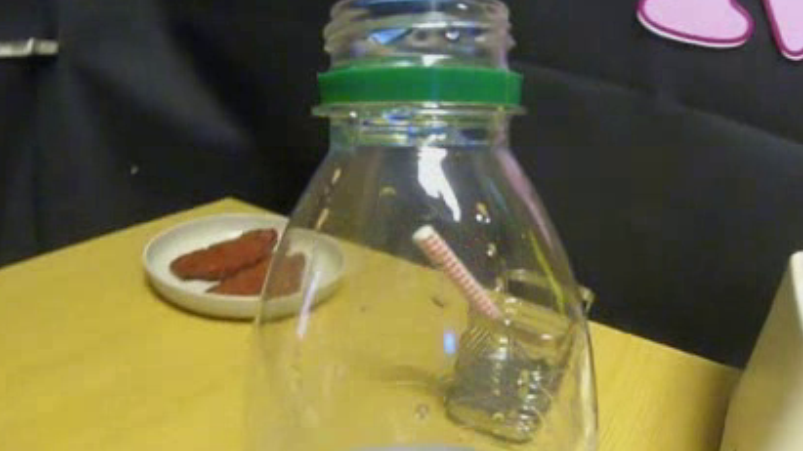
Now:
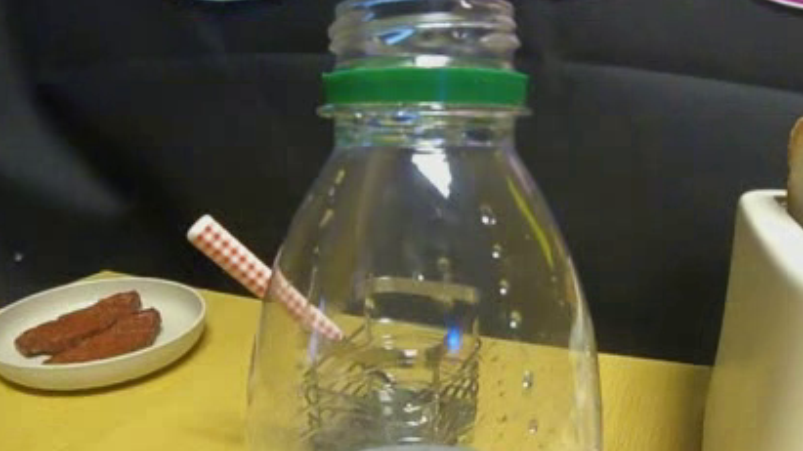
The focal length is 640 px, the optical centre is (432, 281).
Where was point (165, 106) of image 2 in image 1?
[312, 69]
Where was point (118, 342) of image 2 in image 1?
[269, 280]
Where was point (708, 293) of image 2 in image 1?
[751, 317]
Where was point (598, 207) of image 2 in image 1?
[676, 226]
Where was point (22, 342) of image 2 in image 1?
[177, 266]
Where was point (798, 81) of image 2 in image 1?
out of view
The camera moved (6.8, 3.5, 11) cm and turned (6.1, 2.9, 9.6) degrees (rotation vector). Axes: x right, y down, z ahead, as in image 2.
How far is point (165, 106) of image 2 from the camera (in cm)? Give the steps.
Match in image 1: (312, 69)
Lens distortion: too large to triangulate
Estimated depth ≈ 62.8 cm
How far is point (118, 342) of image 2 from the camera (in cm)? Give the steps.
Match in image 1: (269, 280)
Lens distortion: too large to triangulate
Estimated depth ≈ 44.7 cm
